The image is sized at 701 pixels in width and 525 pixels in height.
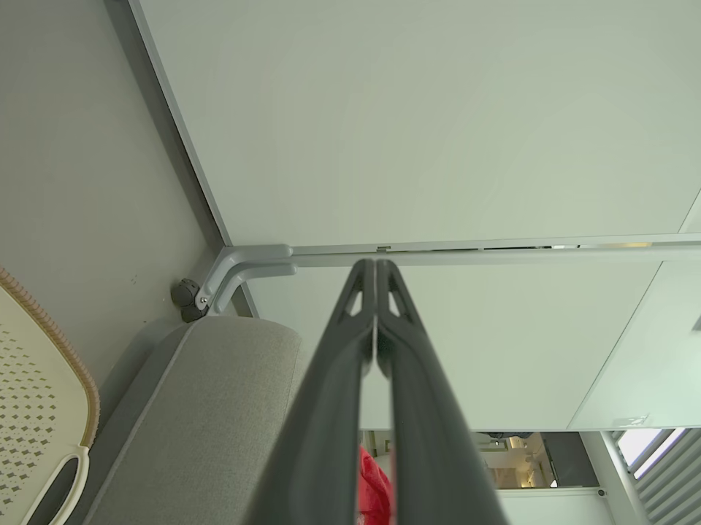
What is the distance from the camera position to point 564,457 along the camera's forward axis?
3.723m

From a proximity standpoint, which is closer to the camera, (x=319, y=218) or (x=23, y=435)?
(x=23, y=435)

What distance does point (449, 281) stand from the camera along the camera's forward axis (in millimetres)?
993

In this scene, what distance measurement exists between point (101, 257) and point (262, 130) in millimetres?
388

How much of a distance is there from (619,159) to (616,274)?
1.181 ft

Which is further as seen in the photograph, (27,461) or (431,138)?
(431,138)

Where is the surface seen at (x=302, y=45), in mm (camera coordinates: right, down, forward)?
(-87, -397, 639)

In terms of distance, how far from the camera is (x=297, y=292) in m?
1.059

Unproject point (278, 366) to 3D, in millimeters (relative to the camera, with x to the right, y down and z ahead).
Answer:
(-128, 187, 655)

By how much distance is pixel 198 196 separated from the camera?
3.095ft

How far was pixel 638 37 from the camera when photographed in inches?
22.66

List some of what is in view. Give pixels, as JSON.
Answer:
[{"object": "clothing", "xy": [374, 492]}]

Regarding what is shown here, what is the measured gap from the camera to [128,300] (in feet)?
2.305

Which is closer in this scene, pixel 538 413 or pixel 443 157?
pixel 443 157

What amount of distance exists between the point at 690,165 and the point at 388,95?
672 mm

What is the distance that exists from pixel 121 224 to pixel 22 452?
40.3cm

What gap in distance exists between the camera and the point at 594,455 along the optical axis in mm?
3594

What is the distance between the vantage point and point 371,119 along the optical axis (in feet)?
2.361
